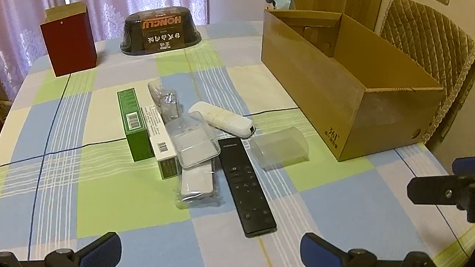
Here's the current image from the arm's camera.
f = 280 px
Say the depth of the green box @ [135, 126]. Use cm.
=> 36.1 centimeters
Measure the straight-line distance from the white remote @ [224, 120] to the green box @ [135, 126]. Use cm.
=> 14.3 centimeters
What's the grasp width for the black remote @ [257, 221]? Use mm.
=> 38 millimeters
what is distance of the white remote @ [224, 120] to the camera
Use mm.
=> 427 millimeters
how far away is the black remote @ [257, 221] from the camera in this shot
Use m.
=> 0.308 meters
